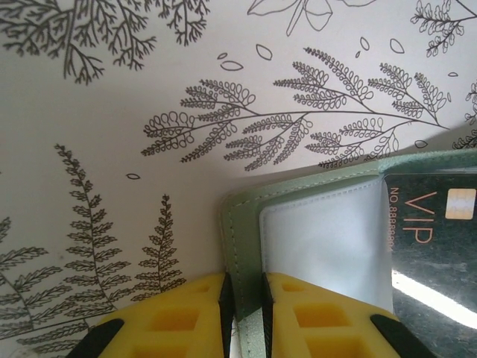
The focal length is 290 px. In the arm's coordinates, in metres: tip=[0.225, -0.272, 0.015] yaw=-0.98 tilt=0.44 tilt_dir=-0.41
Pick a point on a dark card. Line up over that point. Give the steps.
Dark card: at (433, 210)
Spot straight below the gripper: (246, 285)
Error right in the picture ≈ 0.070 m
Error up in the picture ≈ 0.018 m
Picture right, in the arm's axes = (cos(yaw), sin(yaw)) = (cos(-0.98), sin(-0.98)) = (0.557, -0.830)
Picture up, in the arm's axes = (-sin(yaw), cos(yaw)) = (0.830, 0.557)
Move = error right * picture right + error up * picture up = 0.070 * (0.557, -0.830) + 0.018 * (0.830, 0.557) = (0.054, -0.048) m
Target = tip + move = (0.225, -0.272) + (0.054, -0.048) = (0.279, -0.320) m
Length of the move = sqrt(0.054^2 + (-0.048)^2) = 0.072 m
Lined up before moving (within 0.02 m)? 0.072 >= 0.02, so no
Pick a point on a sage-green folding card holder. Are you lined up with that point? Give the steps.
Sage-green folding card holder: at (335, 201)
Spot straight below the gripper: (246, 285)
Error right in the picture ≈ 0.032 m
Error up in the picture ≈ 0.024 m
Picture right, in the arm's axes = (cos(yaw), sin(yaw)) = (cos(-0.98), sin(-0.98)) = (0.557, -0.830)
Picture up, in the arm's axes = (-sin(yaw), cos(yaw)) = (0.830, 0.557)
Move = error right * picture right + error up * picture up = 0.032 * (0.557, -0.830) + 0.024 * (0.830, 0.557) = (0.038, -0.013) m
Target = tip + move = (0.225, -0.272) + (0.038, -0.013) = (0.263, -0.285) m
Length of the move = sqrt(0.038^2 + (-0.013)^2) = 0.040 m
Lined up (within 0.02 m)? 0.040 >= 0.02, so no
